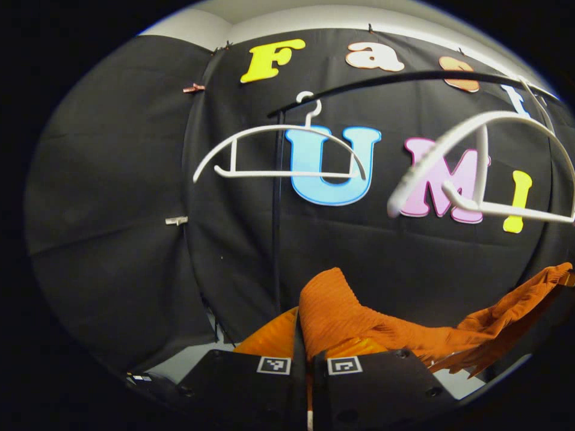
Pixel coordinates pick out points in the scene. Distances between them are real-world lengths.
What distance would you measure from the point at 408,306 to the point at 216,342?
118.1 cm

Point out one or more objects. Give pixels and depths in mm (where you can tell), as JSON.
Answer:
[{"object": "white hanger", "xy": [490, 167]}, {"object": "black rail", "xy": [407, 77]}, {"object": "orange ribbed garment", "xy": [382, 323]}, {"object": "vertical black post", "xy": [275, 240], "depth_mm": 472}]

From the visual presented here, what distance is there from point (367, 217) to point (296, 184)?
0.895ft

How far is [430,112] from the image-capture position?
435 millimetres

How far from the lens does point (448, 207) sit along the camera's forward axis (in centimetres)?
45.5

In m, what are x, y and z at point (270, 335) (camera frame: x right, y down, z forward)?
(-0.013, 0.081, 0.093)

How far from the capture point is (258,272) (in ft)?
2.800

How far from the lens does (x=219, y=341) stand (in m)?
0.972

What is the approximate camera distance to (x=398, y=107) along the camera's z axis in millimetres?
484

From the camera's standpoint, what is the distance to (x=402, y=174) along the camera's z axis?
20.42 inches

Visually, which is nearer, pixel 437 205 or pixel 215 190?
pixel 437 205

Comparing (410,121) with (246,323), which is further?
(246,323)

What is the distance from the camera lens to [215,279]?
87.8 cm

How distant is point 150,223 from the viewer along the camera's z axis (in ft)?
2.196

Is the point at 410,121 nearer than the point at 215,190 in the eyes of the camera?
Yes

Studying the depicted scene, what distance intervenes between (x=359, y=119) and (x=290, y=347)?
0.699 meters

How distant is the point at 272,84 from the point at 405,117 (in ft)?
1.815

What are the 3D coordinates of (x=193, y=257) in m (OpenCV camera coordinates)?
(-0.462, 0.227, 0.837)
